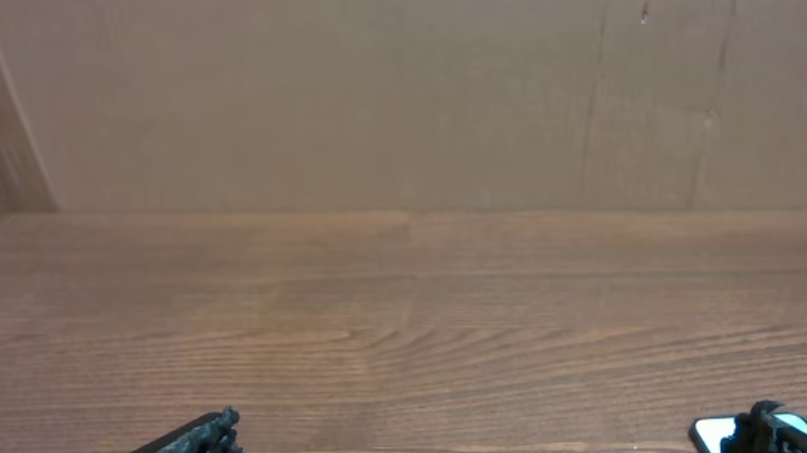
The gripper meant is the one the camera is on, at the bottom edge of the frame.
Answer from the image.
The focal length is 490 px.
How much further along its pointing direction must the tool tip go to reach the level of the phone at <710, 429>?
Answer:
around 0.16 m
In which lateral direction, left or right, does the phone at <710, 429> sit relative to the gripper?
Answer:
right
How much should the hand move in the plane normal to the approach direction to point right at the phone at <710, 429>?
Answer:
right: 0.15 m and down: 0.15 m
